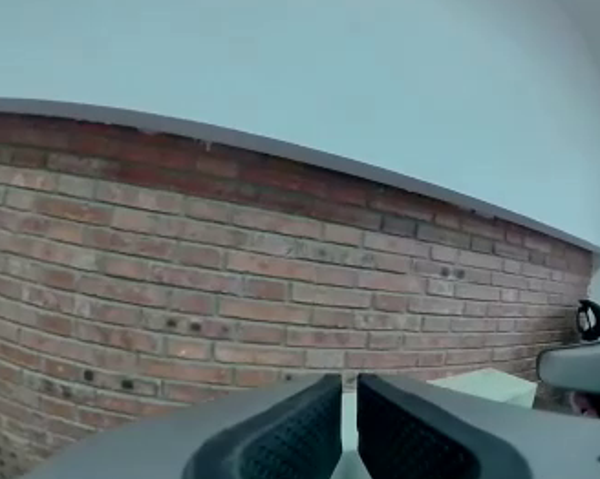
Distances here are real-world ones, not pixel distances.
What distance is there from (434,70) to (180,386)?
1.159 meters

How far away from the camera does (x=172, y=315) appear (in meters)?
0.667

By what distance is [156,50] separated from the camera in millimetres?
564

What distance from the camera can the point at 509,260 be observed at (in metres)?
0.888

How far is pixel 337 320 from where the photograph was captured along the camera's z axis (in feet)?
2.445

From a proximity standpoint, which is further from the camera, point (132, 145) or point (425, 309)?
point (425, 309)

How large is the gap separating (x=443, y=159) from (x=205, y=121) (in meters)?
0.624

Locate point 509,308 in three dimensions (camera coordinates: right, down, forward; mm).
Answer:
(814, 278, 875)

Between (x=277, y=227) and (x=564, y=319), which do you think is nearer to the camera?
(x=277, y=227)

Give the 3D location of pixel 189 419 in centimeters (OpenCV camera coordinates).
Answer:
(-3.3, 5.1, 7.0)

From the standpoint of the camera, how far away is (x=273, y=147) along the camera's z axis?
2.145 feet

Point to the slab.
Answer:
(487, 383)

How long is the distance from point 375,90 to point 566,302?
1.350m

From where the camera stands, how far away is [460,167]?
0.701 m

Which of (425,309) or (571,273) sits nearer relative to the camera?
(425,309)

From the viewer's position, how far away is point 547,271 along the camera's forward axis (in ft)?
3.079

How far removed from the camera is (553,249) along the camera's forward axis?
3.133 ft

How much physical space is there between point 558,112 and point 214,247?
1.501 m
